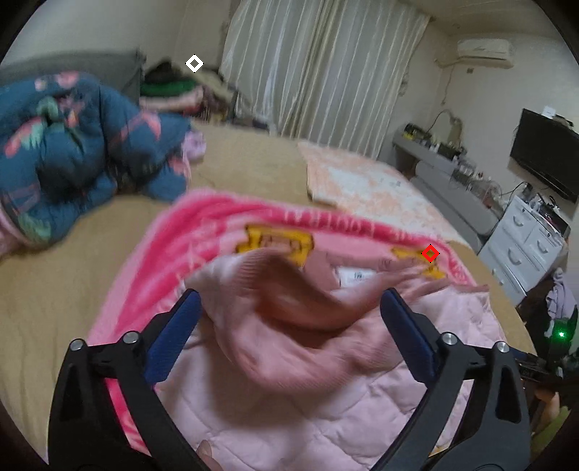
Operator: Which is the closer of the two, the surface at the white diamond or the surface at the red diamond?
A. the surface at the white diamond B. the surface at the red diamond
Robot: B
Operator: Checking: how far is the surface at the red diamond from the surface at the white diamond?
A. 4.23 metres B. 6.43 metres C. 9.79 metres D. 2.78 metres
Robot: D
